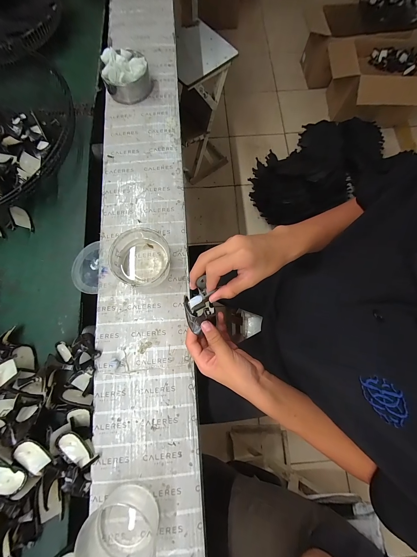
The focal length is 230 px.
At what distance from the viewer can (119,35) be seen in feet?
2.279

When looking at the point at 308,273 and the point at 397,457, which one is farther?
the point at 308,273

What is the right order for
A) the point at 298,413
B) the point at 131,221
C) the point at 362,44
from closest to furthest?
the point at 298,413 < the point at 131,221 < the point at 362,44

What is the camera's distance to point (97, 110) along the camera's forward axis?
2.138 feet

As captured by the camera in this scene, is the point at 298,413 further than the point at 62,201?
No

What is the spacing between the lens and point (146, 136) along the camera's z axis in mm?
591

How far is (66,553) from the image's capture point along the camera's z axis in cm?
39.7

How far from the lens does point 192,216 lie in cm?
150.1

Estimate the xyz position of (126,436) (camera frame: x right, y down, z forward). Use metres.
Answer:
(-0.152, 0.294, 0.422)

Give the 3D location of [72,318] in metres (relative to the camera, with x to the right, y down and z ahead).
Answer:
(-0.296, 0.087, 0.492)

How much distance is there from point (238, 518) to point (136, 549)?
224 millimetres

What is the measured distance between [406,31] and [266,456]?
2.665 metres

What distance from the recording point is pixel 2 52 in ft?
2.134

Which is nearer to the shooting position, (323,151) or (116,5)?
(116,5)

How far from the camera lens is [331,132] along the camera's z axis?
1.559 meters

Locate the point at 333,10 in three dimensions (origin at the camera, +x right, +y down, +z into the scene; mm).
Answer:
(786, -1682, 1426)

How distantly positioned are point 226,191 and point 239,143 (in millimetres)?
400

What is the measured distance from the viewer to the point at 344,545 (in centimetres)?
44.5

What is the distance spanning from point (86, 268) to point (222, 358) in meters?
0.370

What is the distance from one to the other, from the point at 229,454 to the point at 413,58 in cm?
259.7

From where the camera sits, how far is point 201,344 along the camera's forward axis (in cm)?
36.9

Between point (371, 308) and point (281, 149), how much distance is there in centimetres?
163.4

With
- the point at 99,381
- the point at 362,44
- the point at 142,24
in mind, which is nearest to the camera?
the point at 99,381
